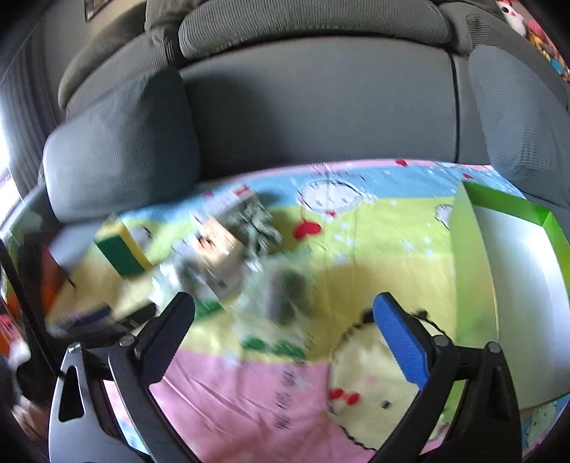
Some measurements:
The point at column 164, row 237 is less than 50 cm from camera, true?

Yes.

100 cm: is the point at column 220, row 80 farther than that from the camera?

No.

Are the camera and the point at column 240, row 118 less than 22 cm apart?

No.

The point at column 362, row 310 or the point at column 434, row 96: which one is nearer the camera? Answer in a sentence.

In the depth comparison of the point at column 362, row 310 and the point at column 434, row 96, the closer one is the point at column 362, row 310.

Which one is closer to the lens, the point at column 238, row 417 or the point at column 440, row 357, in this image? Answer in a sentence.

Of the point at column 238, row 417 and the point at column 440, row 357, the lower depth value goes to the point at column 440, row 357.

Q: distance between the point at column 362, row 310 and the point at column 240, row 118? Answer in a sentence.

The estimated distance from the point at column 240, row 118 to the point at column 362, row 310 is 48.7 cm.

